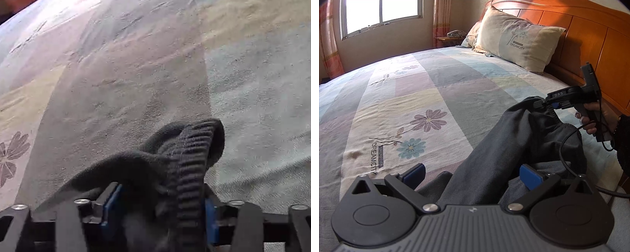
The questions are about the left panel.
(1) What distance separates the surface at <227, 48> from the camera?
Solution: 30.7 cm.
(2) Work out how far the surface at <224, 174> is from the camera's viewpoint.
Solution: 21.0 cm.
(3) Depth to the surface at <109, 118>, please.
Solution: 31.9 cm.
